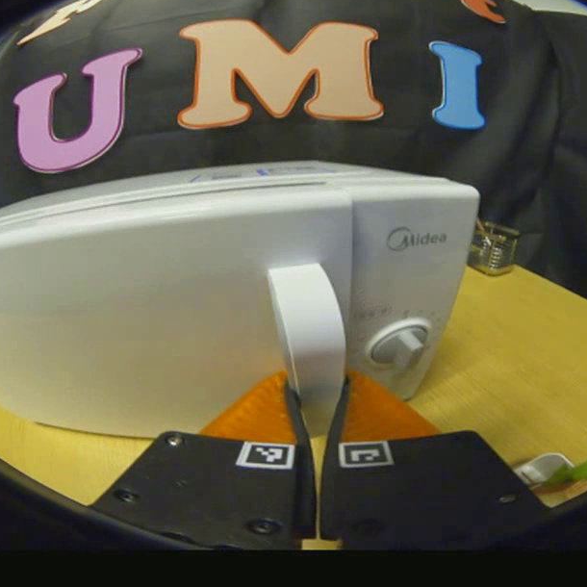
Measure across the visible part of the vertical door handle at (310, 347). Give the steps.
Real size ≈ 2.3 cm
Edge pixels: (284, 352), (345, 341)
Apparent size = √((345 − 284)² + (352 − 341)²) = 62 px
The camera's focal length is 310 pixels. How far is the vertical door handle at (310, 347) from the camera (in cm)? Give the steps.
Depth = focal length × real size ÷ apparent size = 310 × 2.3 ÷ 62 = 11.5 cm
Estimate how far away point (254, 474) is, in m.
0.06
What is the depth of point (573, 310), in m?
0.36
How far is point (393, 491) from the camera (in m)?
0.05
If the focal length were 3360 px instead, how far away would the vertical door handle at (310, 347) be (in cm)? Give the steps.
Depth = focal length × real size ÷ apparent size = 3360 × 2.3 ÷ 62 = 124.6 cm
